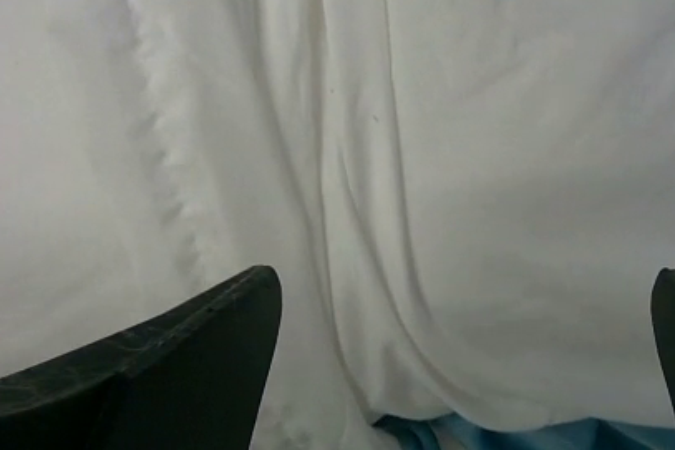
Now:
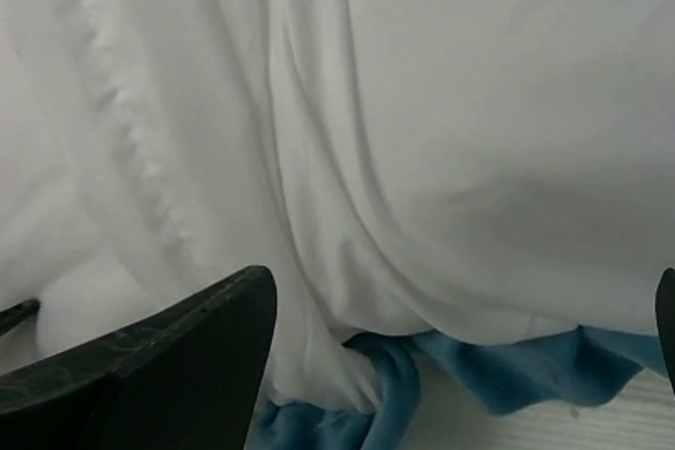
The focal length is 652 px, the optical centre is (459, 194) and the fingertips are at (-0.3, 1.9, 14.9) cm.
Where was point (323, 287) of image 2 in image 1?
[363, 381]
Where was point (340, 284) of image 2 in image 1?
[379, 380]
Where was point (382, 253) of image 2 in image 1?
[420, 352]
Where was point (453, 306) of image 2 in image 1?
[480, 396]
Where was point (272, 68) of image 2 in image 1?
[325, 183]
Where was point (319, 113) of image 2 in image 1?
[368, 229]
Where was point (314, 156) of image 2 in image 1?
[363, 268]
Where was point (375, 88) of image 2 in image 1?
[425, 213]
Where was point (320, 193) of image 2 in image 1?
[366, 299]
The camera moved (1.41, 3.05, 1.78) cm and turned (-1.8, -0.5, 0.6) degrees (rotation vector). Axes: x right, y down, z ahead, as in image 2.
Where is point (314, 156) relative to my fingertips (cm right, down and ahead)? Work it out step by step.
Same point in image 1: (363, 268)
Lens distortion: small
With the camera's turn undone = (363, 268) rotated by (1.8, 0.5, -0.6) degrees = (370, 248)
Disparity in y = 248 - 156 = 92 px
Pixels from centre = 248 - 194 = 54 px
Depth = (focal length * move down - pixels from centre * move ahead) / disparity = (652 * 3.05 - 54 * 1.78) / 92 = (1988.6 - 96.12) / 92 = 1892.48 / 92 = 20.6 cm
Right of the camera = (x - centre x) * depth / focal length = (314 - 459) * 20.6 / 652 = -4.6 cm
Down from the camera = (y - centre y) * depth / focal length = (156 - 194) * 20.6 / 652 = -1.2 cm
From the fingertips = (right, down, depth) - fingertips = (-4.6, -1.2, 20.6) - (-0.3, 1.9, 14.9) = (-4.3, -3.1, 5.7) cm
Between the fingers? no
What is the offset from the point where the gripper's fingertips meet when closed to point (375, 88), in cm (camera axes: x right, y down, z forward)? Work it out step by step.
Same point in image 1: (425, 213)
Lens distortion: small
With the camera's turn undone = (425, 213) rotated by (1.8, 0.5, -0.6) degrees = (431, 193)
Disparity in y = 193 - 88 = 105 px
Pixels from centre = 193 - 194 = -1 px
Depth = (focal length * move down - pixels from centre * move ahead) / disparity = (652 * 3.05 - (-1) * 1.78) / 105 = (1988.6 - (-1.78)) / 105 = 1990.38 / 105 = 19.0 cm
Right of the camera = (x - centre x) * depth / focal length = (375 - 459) * 19.0 / 652 = -2.4 cm
Down from the camera = (y - centre y) * depth / focal length = (88 - 194) * 19.0 / 652 = -3.1 cm
From the fingertips = (right, down, depth) - fingertips = (-2.4, -3.1, 19.0) - (-0.3, 1.9, 14.9) = (-2.1, -5.0, 4.1) cm
Between the fingers? no
